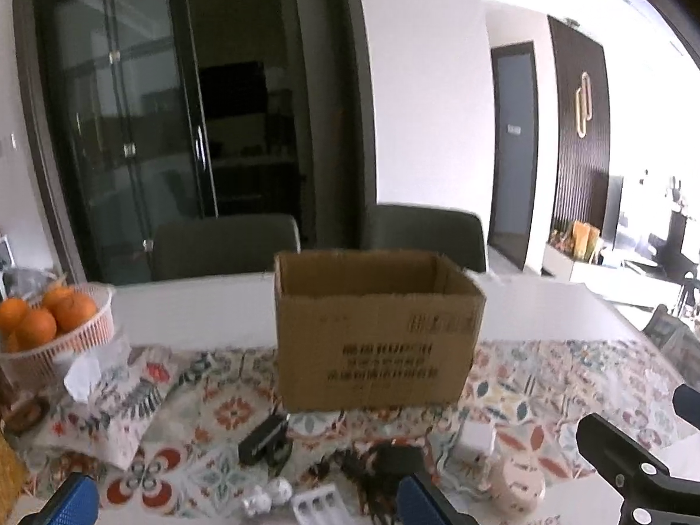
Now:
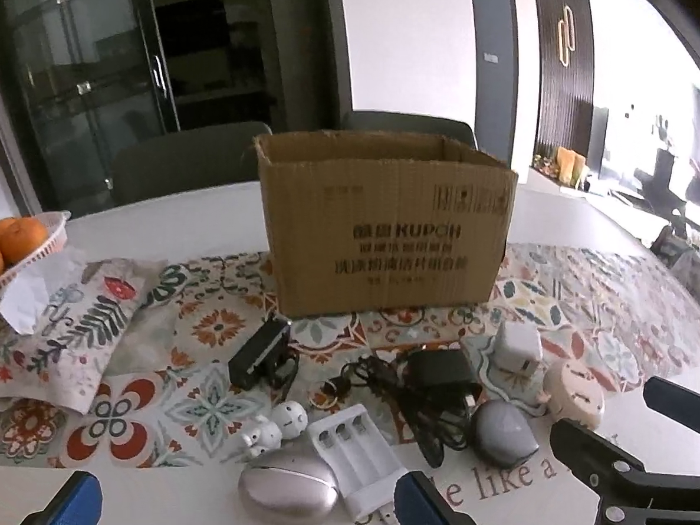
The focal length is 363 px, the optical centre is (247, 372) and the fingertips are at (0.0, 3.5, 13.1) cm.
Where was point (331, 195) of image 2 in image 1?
[326, 323]
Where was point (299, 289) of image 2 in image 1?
[298, 391]
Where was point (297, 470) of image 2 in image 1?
out of view
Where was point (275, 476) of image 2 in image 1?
out of view
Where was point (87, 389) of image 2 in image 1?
[128, 451]
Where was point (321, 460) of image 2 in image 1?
[297, 523]
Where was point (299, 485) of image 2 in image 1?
out of view
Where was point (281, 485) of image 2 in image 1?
out of view
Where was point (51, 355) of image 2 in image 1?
[102, 423]
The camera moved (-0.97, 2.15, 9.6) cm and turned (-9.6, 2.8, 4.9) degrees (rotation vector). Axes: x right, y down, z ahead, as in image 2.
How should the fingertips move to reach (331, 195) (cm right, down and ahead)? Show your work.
Same point in image 1: (326, 323)
Lens distortion: too large to triangulate
Estimated depth ~ 24.9 cm
Right of the camera ~ 6.4 cm
Down from the camera ~ -13.5 cm
Offset = (right, down, depth) - fingertips = (6.4, -13.5, 24.9) - (0.0, 3.5, 13.1) = (6.4, -17.0, 11.8) cm
Would closing now pinch that exact spot? no
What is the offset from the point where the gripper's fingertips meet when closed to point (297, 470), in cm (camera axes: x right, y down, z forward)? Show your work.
Same point in image 1: out of view, so can't triangulate
Estimated depth ~ 21.4 cm
Right of the camera ~ 3.0 cm
Down from the camera ~ 6.0 cm
Offset = (right, down, depth) - fingertips = (3.0, 6.0, 21.4) - (0.0, 3.5, 13.1) = (3.0, 2.5, 8.3) cm
Would closing now pinch that exact spot? no
